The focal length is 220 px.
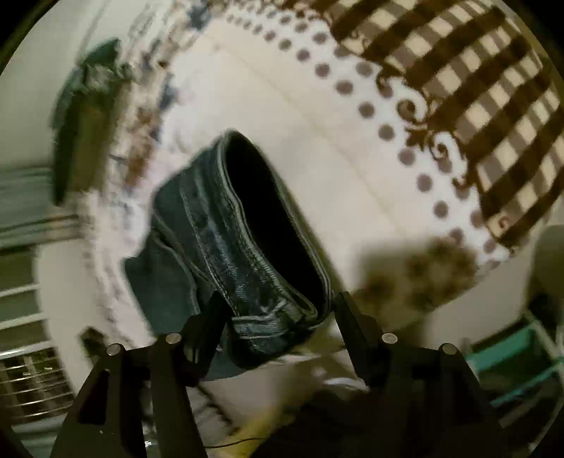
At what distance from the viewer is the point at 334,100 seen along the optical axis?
0.145 m

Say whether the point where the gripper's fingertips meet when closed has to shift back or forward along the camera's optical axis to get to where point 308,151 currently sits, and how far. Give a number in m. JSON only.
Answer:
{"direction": "forward", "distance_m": 0.036}

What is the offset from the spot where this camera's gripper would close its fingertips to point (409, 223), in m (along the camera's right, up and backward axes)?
(0.088, 0.048, -0.004)

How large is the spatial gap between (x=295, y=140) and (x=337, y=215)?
0.073 metres

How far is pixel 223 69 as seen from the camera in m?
0.194

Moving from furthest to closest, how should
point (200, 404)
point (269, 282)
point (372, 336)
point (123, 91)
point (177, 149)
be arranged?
point (200, 404)
point (123, 91)
point (177, 149)
point (269, 282)
point (372, 336)

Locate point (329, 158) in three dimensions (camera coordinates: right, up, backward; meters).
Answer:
(0.037, 0.063, -0.157)

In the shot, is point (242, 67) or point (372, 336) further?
point (242, 67)

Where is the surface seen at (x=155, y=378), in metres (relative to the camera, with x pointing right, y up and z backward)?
(-0.038, -0.042, -0.048)

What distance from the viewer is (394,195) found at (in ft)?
0.445

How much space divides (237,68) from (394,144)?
0.617ft

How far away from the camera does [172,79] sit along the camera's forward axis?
0.248m

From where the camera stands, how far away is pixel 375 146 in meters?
0.136

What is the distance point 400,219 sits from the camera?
0.445ft

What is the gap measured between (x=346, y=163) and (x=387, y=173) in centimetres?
3.2

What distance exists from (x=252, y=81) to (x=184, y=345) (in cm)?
23.2

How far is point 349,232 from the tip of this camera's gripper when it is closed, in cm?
7.2

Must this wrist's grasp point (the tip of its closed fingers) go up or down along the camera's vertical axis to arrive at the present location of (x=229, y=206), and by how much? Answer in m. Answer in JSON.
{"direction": "up", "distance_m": 0.055}

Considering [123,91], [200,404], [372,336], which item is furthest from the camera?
[200,404]

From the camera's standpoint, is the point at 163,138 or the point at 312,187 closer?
the point at 312,187

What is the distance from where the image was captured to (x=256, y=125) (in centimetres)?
18.8

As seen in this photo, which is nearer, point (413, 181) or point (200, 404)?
point (413, 181)

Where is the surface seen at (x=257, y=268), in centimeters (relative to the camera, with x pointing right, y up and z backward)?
(-1.2, -1.5, -10.9)

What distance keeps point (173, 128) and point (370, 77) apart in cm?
26.2

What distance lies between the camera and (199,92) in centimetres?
22.0

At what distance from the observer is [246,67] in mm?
179
